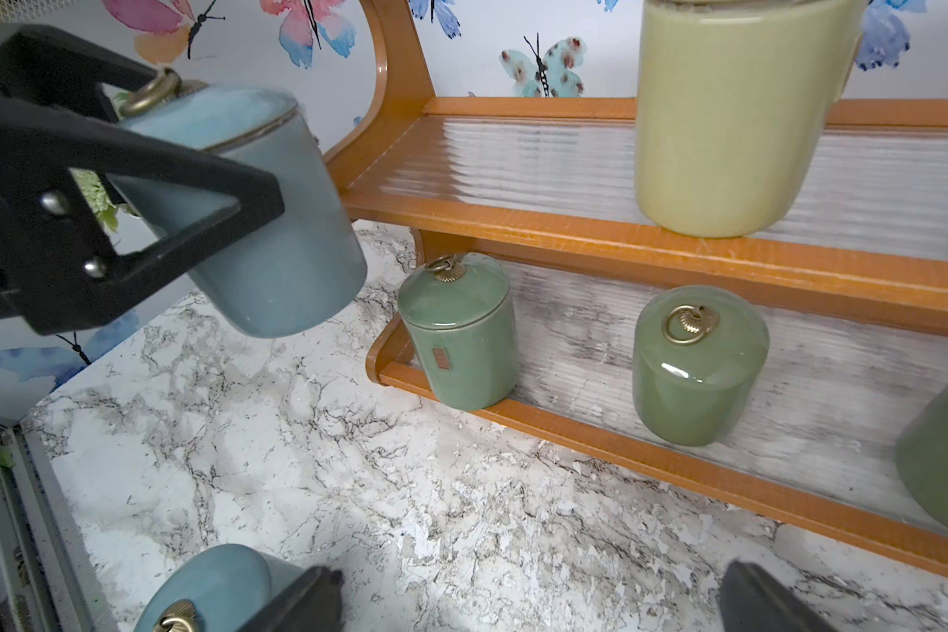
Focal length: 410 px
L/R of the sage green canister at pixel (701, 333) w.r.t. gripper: right
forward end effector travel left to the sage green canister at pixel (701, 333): 0.147 metres
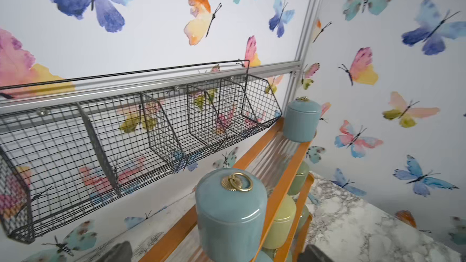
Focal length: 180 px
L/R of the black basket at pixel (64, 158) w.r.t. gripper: left
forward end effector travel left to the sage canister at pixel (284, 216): 0.174 metres
